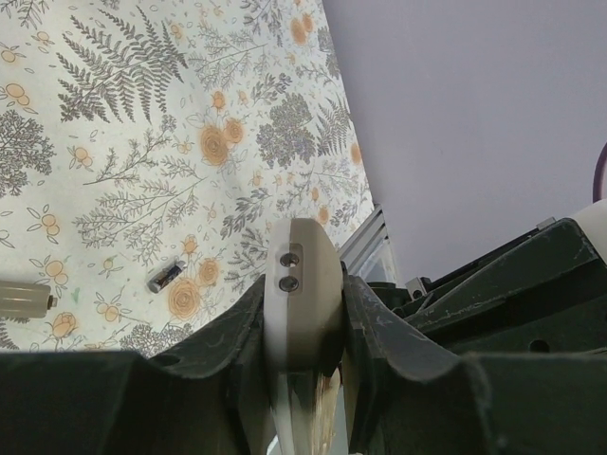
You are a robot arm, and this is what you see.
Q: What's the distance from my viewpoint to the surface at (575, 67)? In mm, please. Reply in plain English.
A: The camera is 584 millimeters from the surface at (575, 67).
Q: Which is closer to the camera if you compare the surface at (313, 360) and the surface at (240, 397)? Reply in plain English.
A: The surface at (240, 397) is nearer.
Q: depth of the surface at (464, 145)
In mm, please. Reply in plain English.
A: The camera is 712 millimeters from the surface at (464, 145).
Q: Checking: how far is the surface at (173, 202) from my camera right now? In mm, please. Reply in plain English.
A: About 412 millimeters from the camera.
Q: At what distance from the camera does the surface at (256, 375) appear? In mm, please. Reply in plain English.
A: Approximately 84 millimeters.
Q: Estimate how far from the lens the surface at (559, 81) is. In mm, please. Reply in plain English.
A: Somewhere near 602 millimeters.
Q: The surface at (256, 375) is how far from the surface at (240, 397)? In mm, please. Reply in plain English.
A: Best guess: 17 millimeters.
